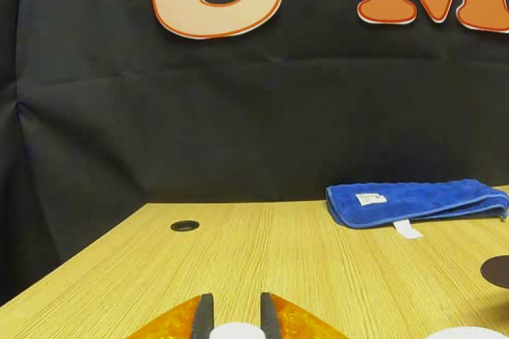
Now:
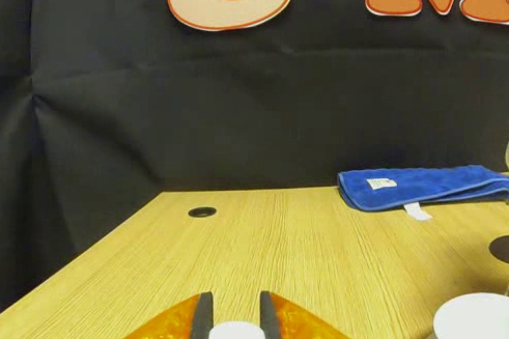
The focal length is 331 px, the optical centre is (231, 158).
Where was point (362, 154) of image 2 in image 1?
[351, 168]
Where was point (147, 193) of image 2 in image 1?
[131, 204]
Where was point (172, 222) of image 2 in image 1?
[154, 235]
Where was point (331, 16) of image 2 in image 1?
[321, 23]
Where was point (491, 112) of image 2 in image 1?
[487, 125]
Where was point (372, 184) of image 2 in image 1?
[361, 199]
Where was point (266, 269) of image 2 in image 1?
[246, 288]
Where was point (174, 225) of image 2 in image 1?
[156, 238]
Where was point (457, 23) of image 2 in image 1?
[453, 31]
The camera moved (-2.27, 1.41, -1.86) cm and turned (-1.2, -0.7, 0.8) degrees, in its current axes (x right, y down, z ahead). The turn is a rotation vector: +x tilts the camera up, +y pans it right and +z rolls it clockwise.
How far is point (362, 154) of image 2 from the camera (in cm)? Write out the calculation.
Match in image 1: (351, 168)
Lens distortion: too large to triangulate
Depth: about 69.1 cm
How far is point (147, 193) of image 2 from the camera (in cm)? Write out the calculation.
Match in image 1: (131, 204)
Lens distortion: too large to triangulate
Depth: about 78.7 cm
